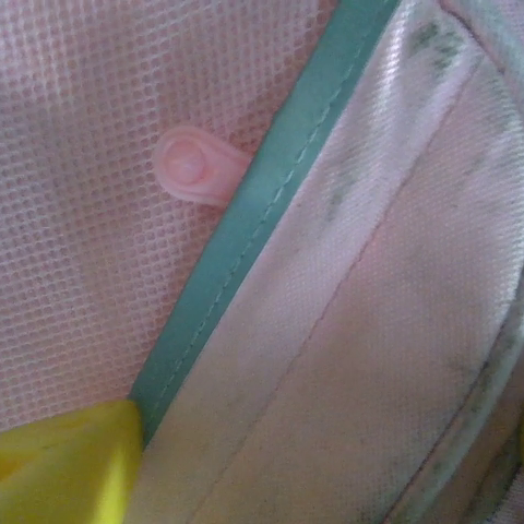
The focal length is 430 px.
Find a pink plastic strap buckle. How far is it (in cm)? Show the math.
Location: (198, 168)
Edge pixels: (156, 147), (237, 187)
Size in pixels = √((237 − 156)² + (187 − 147)²) = 90 px
Real size ≈ 1.8 cm
Distance = focal length × real size / size in pixels = 430 × 1.8 / 90 = 8.6 cm
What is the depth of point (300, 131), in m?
0.083
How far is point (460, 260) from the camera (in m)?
0.084
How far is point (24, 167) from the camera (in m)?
0.085
